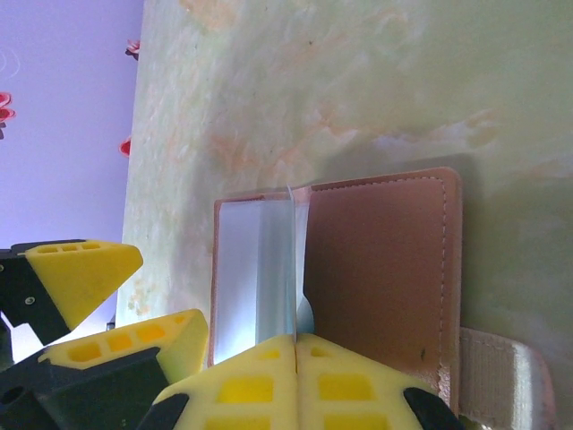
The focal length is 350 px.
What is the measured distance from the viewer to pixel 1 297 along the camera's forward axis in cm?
19.3

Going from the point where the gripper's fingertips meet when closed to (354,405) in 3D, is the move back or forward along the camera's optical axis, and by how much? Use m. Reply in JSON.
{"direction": "back", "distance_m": 0.034}

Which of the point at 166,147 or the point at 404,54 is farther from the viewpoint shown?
the point at 166,147

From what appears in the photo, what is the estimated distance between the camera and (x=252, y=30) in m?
0.209

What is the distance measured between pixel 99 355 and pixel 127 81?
619 mm

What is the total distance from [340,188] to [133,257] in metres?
0.169

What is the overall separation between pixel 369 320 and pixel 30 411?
0.355 feet

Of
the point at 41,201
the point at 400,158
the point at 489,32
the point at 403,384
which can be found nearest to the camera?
the point at 403,384

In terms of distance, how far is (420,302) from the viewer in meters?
0.094

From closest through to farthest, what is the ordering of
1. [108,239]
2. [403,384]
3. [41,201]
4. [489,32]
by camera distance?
[403,384] → [489,32] → [41,201] → [108,239]

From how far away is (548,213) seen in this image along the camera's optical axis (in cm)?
7.6

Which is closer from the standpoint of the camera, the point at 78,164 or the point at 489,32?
the point at 489,32

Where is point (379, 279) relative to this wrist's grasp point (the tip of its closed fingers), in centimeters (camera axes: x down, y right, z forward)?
(-1.7, 2.6, 1.3)

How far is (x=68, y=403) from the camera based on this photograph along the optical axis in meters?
0.109

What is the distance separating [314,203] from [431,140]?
50mm

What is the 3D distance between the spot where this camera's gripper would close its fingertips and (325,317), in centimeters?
3.2

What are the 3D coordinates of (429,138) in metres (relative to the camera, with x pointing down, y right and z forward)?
(-0.023, 0.041, 0.102)

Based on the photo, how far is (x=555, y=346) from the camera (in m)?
0.073

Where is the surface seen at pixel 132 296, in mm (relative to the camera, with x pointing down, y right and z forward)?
(109, -210, 464)

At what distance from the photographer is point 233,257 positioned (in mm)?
193

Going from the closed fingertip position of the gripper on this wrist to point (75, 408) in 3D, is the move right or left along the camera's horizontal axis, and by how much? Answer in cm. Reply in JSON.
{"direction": "left", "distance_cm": 7.0}

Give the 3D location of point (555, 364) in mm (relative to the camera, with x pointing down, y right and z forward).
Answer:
(32, 57, 73)

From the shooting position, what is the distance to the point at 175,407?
2.35 inches

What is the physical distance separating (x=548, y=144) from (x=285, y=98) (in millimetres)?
120

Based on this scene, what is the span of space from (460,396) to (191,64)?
0.315m

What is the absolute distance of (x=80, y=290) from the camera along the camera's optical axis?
0.711ft

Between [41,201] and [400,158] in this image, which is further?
[41,201]
